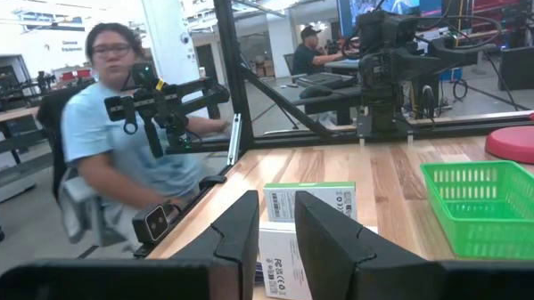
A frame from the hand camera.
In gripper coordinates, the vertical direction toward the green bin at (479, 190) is down.
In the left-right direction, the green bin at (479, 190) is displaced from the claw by 31.6 cm to the right.
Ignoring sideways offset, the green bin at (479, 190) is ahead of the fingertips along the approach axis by 26.6 cm.
